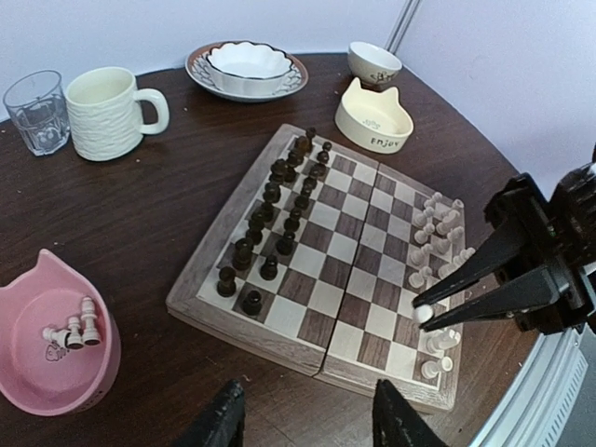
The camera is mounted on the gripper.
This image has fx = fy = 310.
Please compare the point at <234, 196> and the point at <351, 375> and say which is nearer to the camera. the point at <351, 375>
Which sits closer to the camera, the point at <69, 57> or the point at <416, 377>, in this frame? the point at <416, 377>
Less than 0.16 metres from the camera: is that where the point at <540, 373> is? no
